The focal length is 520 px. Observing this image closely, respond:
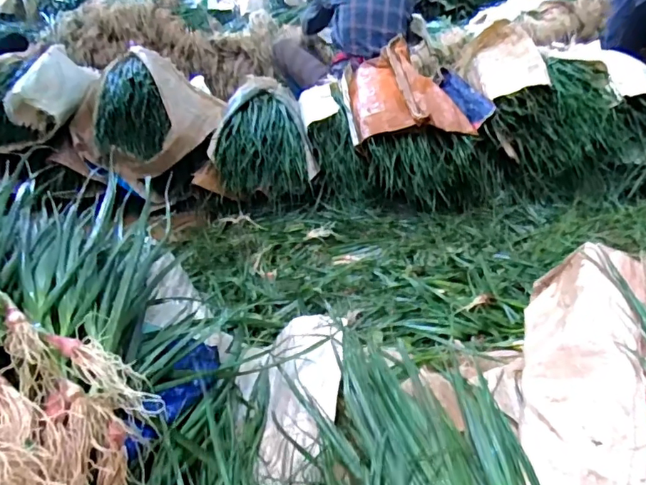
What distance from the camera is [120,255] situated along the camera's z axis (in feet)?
2.205

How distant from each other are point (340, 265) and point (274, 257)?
0.637ft

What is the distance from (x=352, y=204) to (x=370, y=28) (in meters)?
1.030

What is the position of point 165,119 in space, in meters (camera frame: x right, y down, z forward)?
(-0.529, -0.412, 1.734)

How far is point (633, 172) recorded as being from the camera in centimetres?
178.3

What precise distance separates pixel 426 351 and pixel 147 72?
1.426 meters

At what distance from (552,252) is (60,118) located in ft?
5.185

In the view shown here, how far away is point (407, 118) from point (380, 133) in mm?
114

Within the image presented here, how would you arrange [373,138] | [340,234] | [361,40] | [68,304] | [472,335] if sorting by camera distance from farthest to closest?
[361,40], [373,138], [340,234], [472,335], [68,304]

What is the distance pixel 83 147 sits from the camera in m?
1.778

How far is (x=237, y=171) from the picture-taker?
5.560ft

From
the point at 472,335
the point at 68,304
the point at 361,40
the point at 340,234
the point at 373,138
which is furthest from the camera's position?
the point at 361,40

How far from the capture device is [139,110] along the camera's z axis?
1728 millimetres

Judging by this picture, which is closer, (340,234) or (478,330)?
(478,330)

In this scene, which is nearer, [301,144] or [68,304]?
[68,304]

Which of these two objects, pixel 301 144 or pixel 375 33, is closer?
pixel 301 144

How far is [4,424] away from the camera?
1.257 ft

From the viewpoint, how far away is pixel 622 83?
171.0cm

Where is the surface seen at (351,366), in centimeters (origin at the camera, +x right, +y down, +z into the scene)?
(3.9, 17.2, 71.9)

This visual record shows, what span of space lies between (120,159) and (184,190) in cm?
22.8

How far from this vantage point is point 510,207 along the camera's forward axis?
171.6cm

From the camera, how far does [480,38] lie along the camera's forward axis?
2.033m

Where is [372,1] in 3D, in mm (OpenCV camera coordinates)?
(222, -1078, 2321)
